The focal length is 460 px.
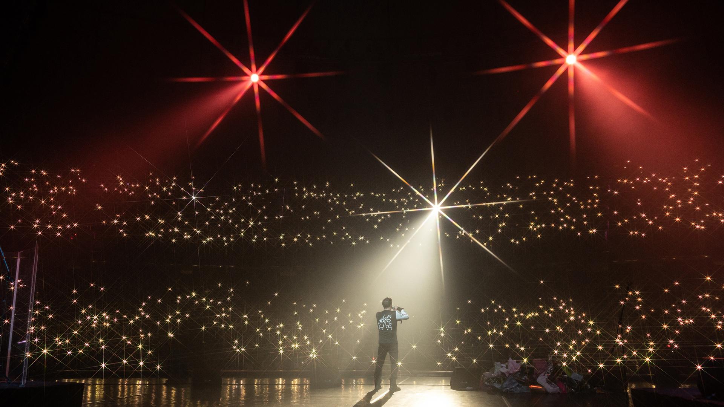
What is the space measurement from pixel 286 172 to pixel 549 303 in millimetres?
5349

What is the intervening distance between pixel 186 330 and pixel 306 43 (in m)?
5.30

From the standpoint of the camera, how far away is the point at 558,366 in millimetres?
6016

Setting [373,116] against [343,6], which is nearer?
[343,6]

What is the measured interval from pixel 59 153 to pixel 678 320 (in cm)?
1018

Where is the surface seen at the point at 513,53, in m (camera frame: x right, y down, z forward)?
(2.37, -2.35, 7.16)

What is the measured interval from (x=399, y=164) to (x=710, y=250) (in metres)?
5.31

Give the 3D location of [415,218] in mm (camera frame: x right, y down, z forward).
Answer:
(1009, 275, 8672)

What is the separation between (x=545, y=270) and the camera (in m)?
8.46

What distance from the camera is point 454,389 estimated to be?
6.10 meters

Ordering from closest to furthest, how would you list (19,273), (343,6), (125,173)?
(19,273) → (343,6) → (125,173)

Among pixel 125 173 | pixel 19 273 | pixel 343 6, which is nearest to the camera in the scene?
pixel 19 273

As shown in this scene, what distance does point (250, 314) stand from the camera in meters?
8.38

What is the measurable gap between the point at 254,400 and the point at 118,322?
370cm

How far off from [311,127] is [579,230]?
503 cm

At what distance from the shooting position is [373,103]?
8062 mm

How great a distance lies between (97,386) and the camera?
7.12 m

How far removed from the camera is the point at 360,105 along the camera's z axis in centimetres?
808

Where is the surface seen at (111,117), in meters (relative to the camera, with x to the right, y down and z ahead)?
(-3.91, -1.35, 7.17)

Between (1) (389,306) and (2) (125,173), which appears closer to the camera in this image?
(1) (389,306)

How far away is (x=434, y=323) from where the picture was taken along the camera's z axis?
910cm

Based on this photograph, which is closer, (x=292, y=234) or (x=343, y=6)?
(x=343, y=6)

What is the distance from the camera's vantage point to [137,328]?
806 centimetres
